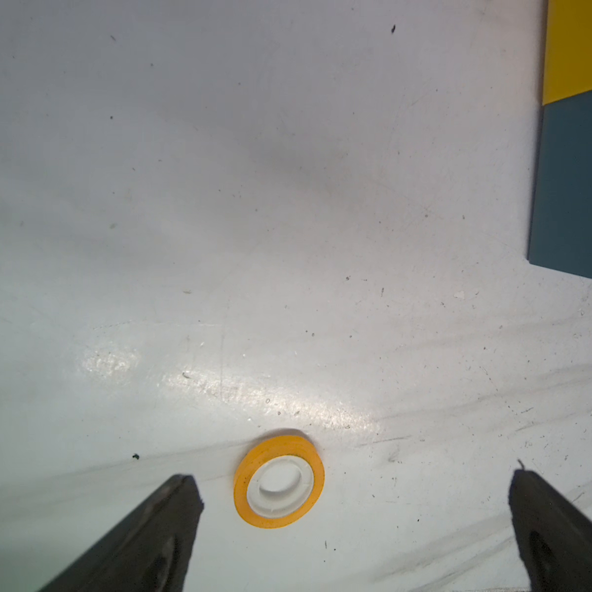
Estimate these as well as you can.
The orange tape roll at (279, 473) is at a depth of 21cm.
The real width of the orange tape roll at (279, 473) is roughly 5cm.
